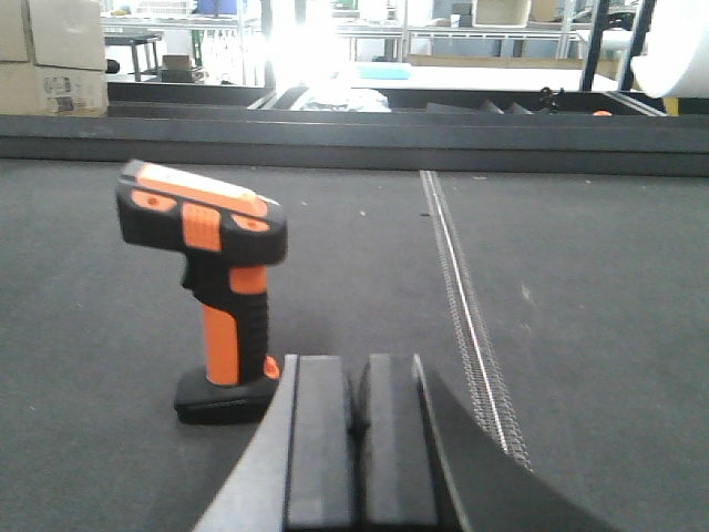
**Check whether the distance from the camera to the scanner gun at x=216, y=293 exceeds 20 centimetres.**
Yes

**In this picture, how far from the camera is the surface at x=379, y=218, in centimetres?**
Approximately 76.0 centimetres

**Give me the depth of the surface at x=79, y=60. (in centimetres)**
Approximately 108.1 centimetres

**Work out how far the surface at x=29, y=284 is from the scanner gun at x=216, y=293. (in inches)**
Approximately 13.0 inches

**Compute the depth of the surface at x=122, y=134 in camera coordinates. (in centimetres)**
Approximately 95.8 centimetres

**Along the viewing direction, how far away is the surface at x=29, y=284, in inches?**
Approximately 22.8 inches

